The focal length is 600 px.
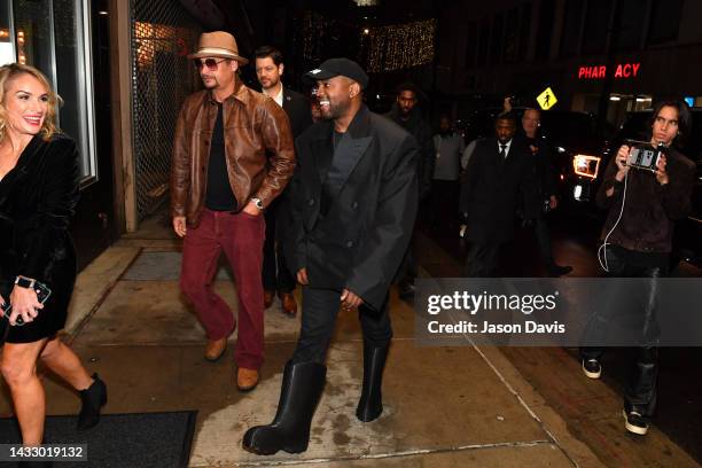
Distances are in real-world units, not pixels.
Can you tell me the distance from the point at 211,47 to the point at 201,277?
143 centimetres

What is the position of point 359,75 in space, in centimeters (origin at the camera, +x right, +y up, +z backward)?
(4, 79, -297)

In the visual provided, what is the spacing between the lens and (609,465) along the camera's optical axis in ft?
10.8

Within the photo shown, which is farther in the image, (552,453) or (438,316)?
(438,316)

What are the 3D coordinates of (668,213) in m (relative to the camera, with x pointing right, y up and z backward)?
(1.94, 0.12, -3.65)

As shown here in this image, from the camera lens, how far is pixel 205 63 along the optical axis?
11.7ft

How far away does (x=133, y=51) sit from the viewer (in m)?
7.35

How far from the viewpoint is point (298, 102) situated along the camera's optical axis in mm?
5062

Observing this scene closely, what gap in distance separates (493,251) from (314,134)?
265 centimetres

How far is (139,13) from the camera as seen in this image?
766cm

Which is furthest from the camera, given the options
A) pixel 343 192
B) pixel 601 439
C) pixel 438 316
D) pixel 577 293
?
pixel 577 293

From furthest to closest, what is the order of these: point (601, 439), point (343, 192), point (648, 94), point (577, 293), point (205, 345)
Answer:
1. point (648, 94)
2. point (577, 293)
3. point (205, 345)
4. point (601, 439)
5. point (343, 192)

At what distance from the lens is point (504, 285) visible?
20.6ft

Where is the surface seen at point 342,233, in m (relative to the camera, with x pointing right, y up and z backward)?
(-0.04, 0.00, -3.06)

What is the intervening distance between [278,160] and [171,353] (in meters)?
1.63

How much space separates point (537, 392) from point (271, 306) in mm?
2376

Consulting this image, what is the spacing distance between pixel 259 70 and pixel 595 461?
370cm

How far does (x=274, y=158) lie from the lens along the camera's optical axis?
381 centimetres

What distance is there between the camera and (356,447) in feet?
10.6

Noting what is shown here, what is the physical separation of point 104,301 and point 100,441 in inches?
89.0

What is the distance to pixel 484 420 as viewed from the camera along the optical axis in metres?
3.56

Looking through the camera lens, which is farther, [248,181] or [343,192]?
[248,181]

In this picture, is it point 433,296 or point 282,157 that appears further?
point 433,296
